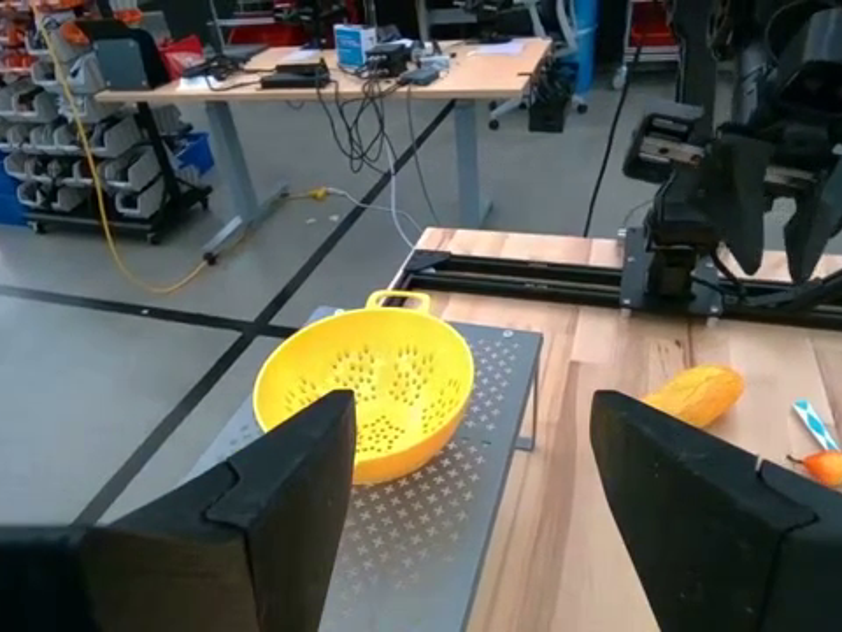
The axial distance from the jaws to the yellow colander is 32.3 cm.
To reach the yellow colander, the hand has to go left.
